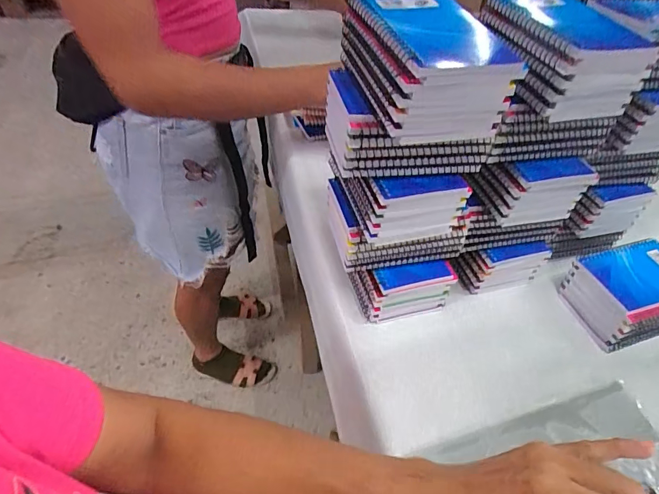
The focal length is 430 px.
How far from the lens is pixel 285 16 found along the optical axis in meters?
0.905

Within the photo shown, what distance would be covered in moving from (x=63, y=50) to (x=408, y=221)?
1.749 feet

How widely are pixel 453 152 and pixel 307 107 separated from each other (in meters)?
0.336

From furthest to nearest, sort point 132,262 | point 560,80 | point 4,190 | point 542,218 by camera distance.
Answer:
point 4,190 → point 132,262 → point 542,218 → point 560,80

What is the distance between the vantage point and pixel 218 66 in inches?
19.76

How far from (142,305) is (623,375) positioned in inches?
49.76

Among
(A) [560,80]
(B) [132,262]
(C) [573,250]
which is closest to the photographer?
(A) [560,80]

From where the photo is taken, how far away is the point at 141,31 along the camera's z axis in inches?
17.13

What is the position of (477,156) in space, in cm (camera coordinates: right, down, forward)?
(13.1, -7.9, 36.7)

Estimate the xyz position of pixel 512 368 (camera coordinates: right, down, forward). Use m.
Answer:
(0.191, 0.126, 0.429)

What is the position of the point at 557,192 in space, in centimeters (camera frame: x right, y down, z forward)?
(21.9, -5.2, 39.4)

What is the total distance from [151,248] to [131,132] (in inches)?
9.67

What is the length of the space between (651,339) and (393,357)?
0.988 ft

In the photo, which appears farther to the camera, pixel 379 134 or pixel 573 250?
pixel 573 250

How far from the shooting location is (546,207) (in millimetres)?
409

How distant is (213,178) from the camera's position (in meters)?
0.738

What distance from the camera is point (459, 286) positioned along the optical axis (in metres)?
0.497

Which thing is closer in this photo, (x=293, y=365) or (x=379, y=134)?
(x=379, y=134)

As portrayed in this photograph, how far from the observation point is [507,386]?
0.416 m

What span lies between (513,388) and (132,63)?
0.511 m

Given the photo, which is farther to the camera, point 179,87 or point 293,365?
point 293,365

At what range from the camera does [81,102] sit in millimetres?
644

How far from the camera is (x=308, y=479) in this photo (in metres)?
0.295
